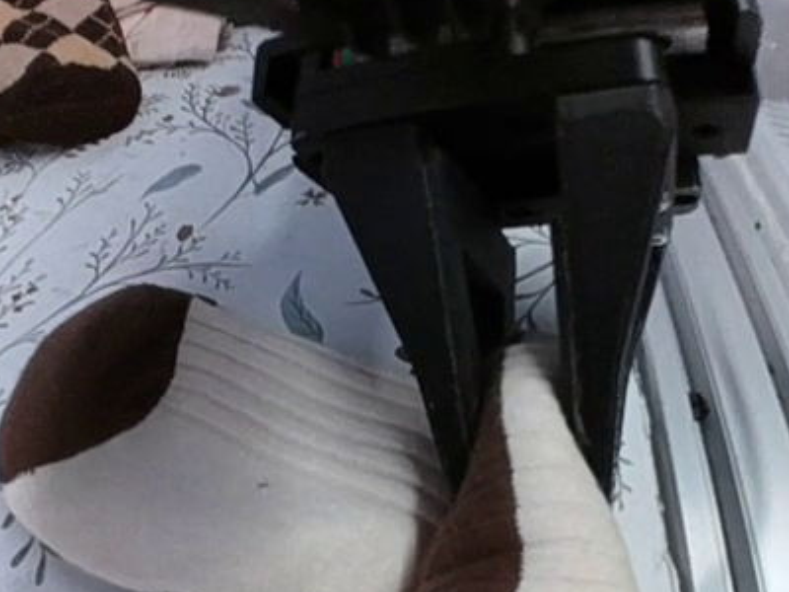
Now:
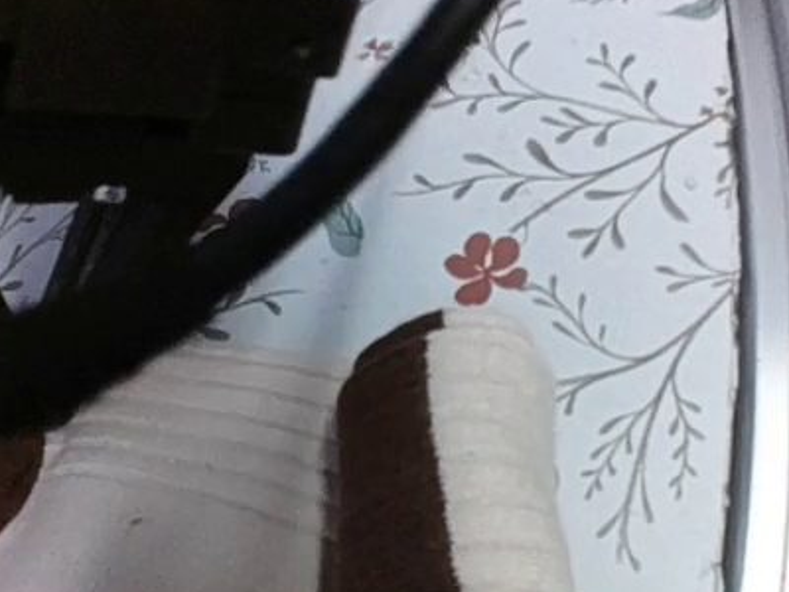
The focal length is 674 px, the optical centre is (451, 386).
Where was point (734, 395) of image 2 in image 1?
[649, 430]
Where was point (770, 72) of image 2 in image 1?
hidden
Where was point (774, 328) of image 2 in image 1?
[669, 380]
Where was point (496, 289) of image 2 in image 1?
hidden
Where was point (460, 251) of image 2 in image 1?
hidden
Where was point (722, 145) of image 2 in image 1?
hidden
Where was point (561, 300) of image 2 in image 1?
hidden
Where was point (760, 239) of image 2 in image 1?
[646, 320]
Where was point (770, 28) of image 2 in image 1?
hidden
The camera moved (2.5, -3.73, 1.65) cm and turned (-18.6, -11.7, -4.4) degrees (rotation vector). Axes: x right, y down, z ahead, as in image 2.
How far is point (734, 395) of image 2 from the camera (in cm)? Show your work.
In image 1: (649, 430)
Lens distortion: too large to triangulate
Depth by eye ≈ 13.3 cm
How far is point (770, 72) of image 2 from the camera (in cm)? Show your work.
In image 1: hidden, so can't triangulate
Depth by eye ≈ 16.6 cm
